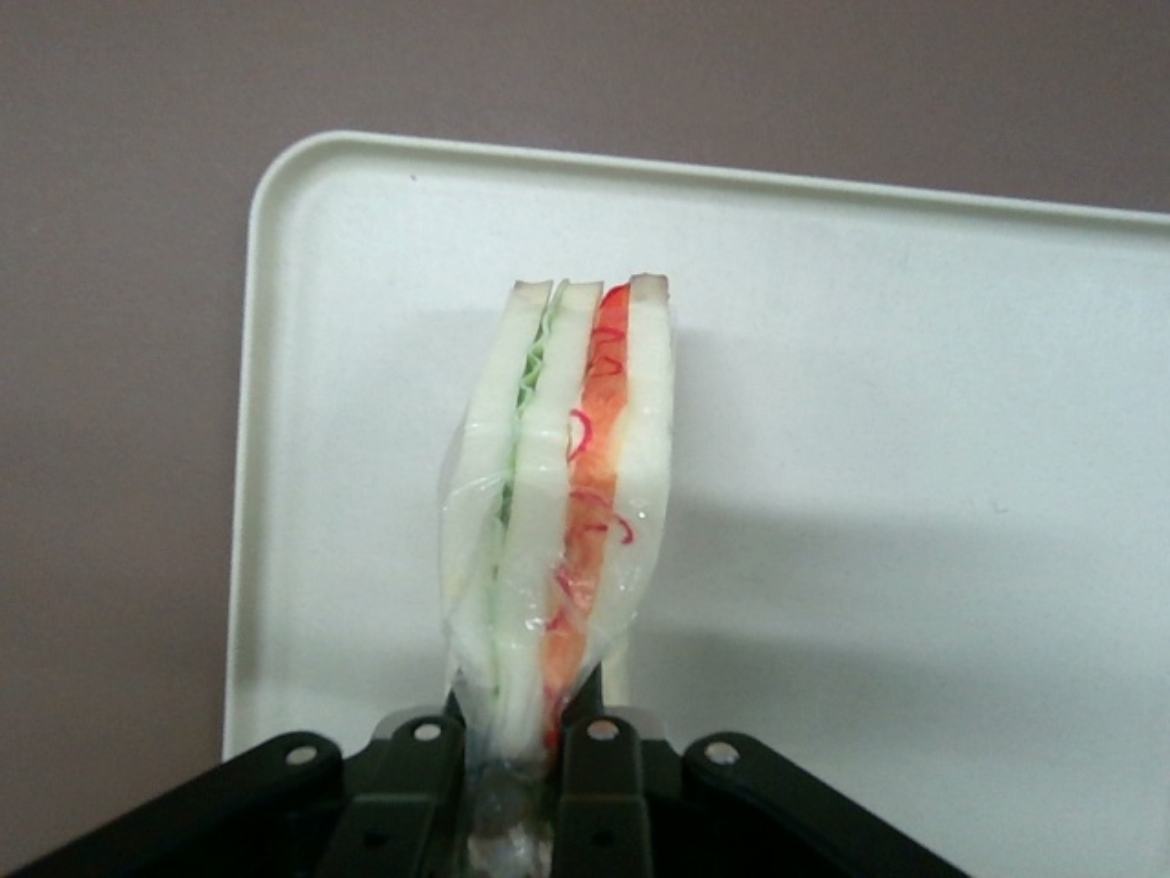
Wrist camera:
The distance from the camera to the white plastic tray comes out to 264 millimeters.
